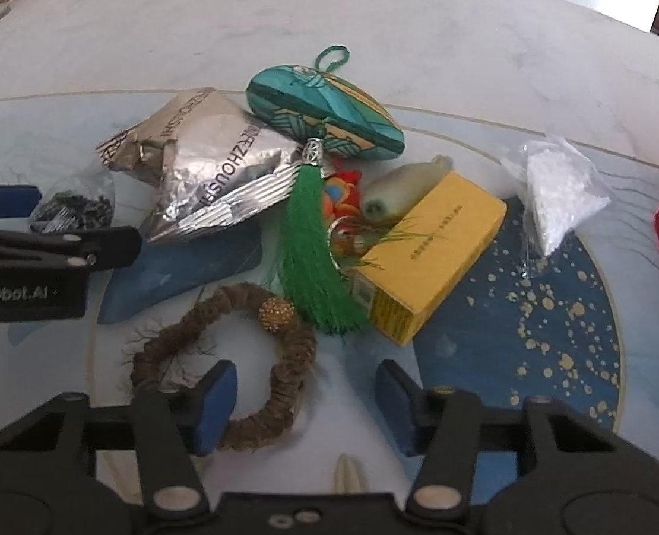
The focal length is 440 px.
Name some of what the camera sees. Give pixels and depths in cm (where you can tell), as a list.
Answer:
- silver foil packet (206, 166): 18.6 cm
- brown woven ring (292, 365)
- yellow box (428, 252): 16.7 cm
- green tassel (325, 113): 20.0 cm

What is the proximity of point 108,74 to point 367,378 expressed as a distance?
12.45 inches

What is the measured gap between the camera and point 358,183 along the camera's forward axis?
0.221m

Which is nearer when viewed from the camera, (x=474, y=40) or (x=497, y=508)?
(x=497, y=508)

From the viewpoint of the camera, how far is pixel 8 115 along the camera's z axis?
29.4 cm

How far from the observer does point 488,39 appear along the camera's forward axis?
0.326 meters

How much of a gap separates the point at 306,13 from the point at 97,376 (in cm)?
33.9

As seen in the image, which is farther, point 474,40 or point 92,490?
point 474,40

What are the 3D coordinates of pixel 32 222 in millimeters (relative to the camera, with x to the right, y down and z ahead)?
(-139, -22, 174)

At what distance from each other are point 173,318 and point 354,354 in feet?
0.269

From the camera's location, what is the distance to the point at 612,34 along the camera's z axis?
14.15 inches

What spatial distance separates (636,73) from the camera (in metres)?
0.317

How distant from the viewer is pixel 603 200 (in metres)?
0.197

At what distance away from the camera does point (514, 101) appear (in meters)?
0.276

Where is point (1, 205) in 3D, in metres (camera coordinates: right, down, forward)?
(-0.166, -0.032, 0.178)

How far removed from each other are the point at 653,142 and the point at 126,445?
368 mm

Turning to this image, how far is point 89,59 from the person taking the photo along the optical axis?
1.084 ft

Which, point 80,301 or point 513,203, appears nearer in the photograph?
point 80,301
